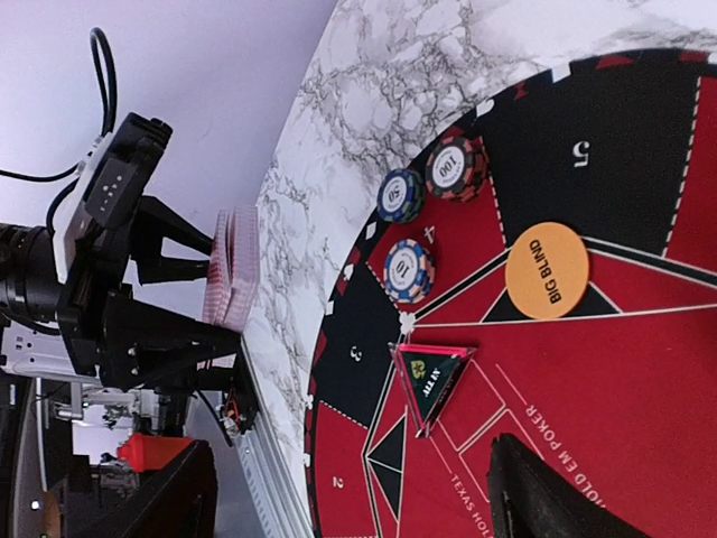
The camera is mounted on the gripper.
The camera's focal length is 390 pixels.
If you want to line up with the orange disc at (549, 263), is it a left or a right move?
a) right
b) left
a

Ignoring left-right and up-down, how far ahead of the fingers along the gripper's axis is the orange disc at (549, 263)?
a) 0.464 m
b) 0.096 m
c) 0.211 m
b

